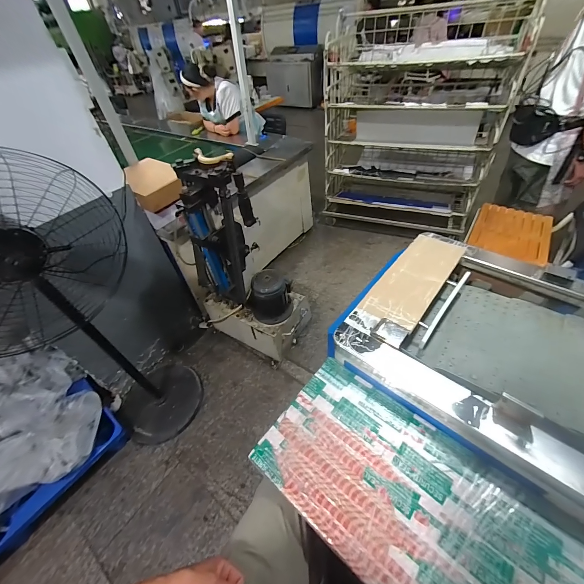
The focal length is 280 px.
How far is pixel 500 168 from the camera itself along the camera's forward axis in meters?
1.611

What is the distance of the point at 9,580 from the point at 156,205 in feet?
5.257

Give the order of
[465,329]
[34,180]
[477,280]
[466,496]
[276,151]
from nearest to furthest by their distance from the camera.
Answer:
[466,496]
[34,180]
[465,329]
[477,280]
[276,151]

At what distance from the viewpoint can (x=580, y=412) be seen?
602 mm

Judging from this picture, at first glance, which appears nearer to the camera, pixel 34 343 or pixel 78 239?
pixel 78 239

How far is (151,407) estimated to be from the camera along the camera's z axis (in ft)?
5.080

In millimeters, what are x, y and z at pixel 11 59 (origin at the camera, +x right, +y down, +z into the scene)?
(-818, -679, 788)

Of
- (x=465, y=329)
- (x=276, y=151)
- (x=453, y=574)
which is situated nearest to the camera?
(x=453, y=574)

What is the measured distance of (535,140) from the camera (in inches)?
49.80

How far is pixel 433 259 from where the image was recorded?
90.4 centimetres

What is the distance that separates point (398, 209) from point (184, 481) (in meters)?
2.145

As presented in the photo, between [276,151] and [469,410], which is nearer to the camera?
[469,410]

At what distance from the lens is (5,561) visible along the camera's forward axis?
44.49 inches

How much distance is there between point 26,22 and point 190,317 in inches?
53.66

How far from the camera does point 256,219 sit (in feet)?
4.529

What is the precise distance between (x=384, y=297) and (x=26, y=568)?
1749mm

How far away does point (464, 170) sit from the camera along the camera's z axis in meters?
1.985

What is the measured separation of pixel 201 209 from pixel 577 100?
1.588 meters

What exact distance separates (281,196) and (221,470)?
1.607 metres

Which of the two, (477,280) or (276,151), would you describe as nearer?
(477,280)

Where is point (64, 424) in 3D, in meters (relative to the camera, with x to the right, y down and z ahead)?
(-0.992, 0.572, 1.231)

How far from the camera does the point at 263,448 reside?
652 millimetres

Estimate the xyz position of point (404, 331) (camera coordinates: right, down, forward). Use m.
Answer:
(0.287, 0.099, 0.723)
